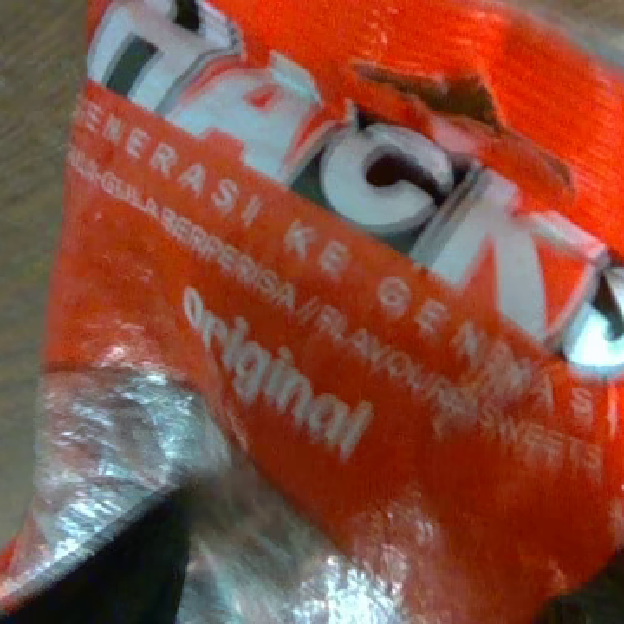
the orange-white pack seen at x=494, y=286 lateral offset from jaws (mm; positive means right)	17
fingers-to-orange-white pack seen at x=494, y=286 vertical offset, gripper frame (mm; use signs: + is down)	-45
